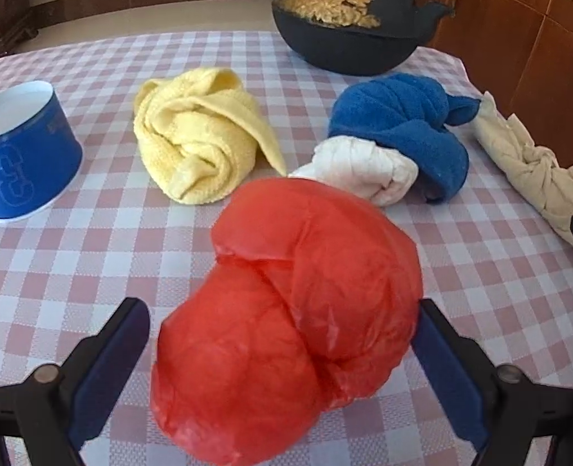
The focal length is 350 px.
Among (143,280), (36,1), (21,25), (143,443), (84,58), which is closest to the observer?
(143,443)

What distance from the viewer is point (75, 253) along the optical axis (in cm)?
14.8

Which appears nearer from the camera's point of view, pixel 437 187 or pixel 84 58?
pixel 437 187

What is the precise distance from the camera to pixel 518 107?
0.79 metres

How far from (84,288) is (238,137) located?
0.342ft

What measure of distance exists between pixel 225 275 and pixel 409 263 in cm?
5.7

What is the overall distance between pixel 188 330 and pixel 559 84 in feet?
3.32

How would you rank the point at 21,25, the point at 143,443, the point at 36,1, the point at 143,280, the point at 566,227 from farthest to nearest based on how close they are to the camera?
the point at 36,1
the point at 21,25
the point at 566,227
the point at 143,280
the point at 143,443

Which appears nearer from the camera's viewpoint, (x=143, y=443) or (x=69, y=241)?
(x=143, y=443)

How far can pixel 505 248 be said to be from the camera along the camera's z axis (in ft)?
0.58

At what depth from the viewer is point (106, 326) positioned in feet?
0.29

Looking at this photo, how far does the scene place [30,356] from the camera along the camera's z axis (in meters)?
0.11

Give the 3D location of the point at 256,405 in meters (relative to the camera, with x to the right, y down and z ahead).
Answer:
(-0.007, 0.043, 0.078)

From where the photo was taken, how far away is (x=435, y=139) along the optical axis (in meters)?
0.18

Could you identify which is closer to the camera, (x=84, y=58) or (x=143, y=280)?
(x=143, y=280)

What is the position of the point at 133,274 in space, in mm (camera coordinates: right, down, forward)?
(-70, 20, 146)

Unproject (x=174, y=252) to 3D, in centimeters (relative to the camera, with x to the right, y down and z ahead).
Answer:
(-5.3, 1.0, 15.6)

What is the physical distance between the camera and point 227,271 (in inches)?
3.95

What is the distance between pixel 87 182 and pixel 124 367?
13.3cm

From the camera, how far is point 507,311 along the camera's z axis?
149 millimetres

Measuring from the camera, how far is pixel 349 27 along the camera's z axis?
23.4 cm

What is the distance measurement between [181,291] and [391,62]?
26.1 centimetres

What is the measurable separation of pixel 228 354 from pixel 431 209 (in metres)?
0.15
